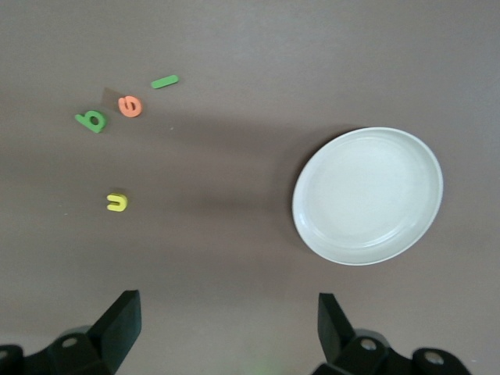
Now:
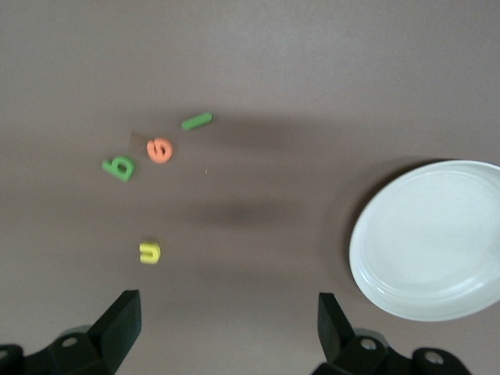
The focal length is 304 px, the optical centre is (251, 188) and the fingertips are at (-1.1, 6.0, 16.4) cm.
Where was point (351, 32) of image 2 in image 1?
[298, 14]
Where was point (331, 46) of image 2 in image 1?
[282, 24]
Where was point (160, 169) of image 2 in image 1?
[130, 124]
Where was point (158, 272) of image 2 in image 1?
[124, 221]
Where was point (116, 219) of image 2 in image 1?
[87, 169]
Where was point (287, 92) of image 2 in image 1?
[244, 61]
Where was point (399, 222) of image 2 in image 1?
[335, 181]
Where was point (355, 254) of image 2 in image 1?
[298, 207]
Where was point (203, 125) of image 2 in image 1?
[170, 86]
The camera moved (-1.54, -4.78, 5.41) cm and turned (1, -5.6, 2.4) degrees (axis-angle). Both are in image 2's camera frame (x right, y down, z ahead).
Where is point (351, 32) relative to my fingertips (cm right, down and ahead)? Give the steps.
In image 1: (298, 14)
Lens distortion: small
Corrected for the turn = (298, 14) rotated by (-1, 5.6, -2.4) degrees = (321, 15)
Parallax in x = 321 - 351 = -30 px
Pixels from centre = 321 - 251 = 70 px
Depth = (focal length * move right - pixels from centre * move ahead) / parallax = (304 * (-1.54) - 70 * 5.41) / (-30) = (-468.16 - 378.7) / (-30) = -846.86 / (-30) = 28.2 cm
Right of the camera: about 9.3 cm
Down from the camera: about -14.7 cm
From the fingertips = (right, down, depth) - fingertips = (9.3, -14.7, 28.2) - (-1.1, 6.0, 16.4) = (10.4, -20.7, 11.8) cm
Is that point where the fingertips would close? no
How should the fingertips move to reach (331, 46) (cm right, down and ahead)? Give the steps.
In image 1: (282, 24)
Lens distortion: small
Corrected for the turn = (282, 24) rotated by (-1, 5.6, -2.4) degrees = (305, 27)
Parallax in x = 305 - 331 = -26 px
Pixels from centre = 305 - 251 = 54 px
Depth = (focal length * move right - pixels from centre * move ahead) / parallax = (304 * (-1.54) - 54 * 5.41) / (-26) = (-468.16 - 292.14) / (-26) = -760.3 / (-26) = 29.2 cm
Right of the camera: about 7.7 cm
Down from the camera: about -13.8 cm
From the fingertips = (right, down, depth) - fingertips = (7.7, -13.8, 29.2) - (-1.1, 6.0, 16.4) = (8.8, -19.8, 12.8) cm
Is that point where the fingertips would close? no
